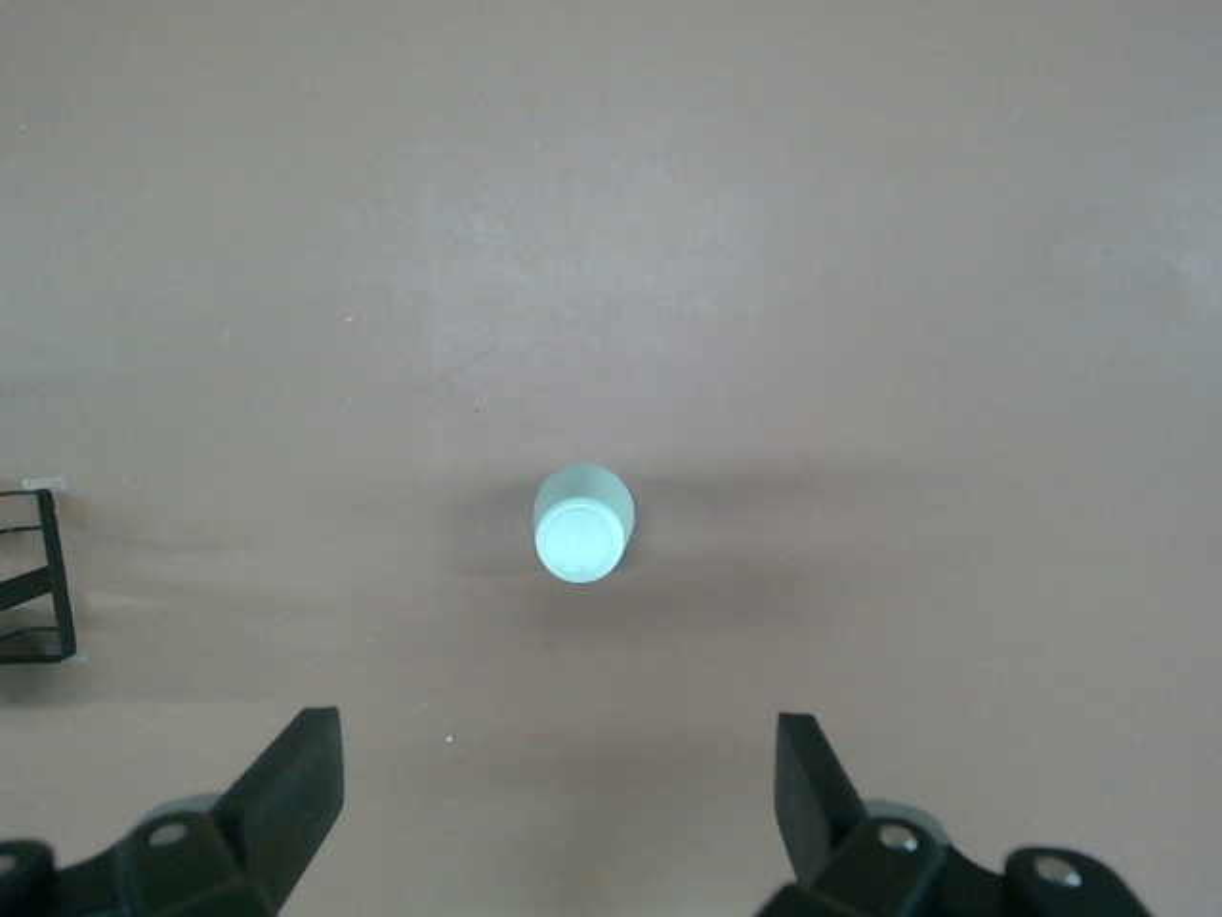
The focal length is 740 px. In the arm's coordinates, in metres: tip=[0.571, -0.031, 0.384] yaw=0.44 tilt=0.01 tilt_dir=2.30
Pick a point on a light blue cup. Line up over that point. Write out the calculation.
Light blue cup: at (583, 505)
Spot straight below the gripper: (595, 504)
Error right in the picture ≈ -0.008 m
Error up in the picture ≈ -0.001 m
Picture right, in the arm's axes = (cos(yaw), sin(yaw)) = (cos(0.44), sin(0.44)) = (0.905, 0.426)
Picture up, in the arm's axes = (-sin(yaw), cos(yaw)) = (-0.426, 0.905)
Move = error right × picture right + error up × picture up = -0.008 × (0.905, 0.426) + (-0.001) × (-0.426, 0.905) = (-0.007, -0.004) m
Target = tip + move = (0.571, -0.031) + (-0.007, -0.004) = (0.564, -0.035) m
Length of the move = √((-0.007)² + (-0.004)²) = 0.008 m
Already lined up (within 0.02 m)? 0.008 < 0.02, so yes
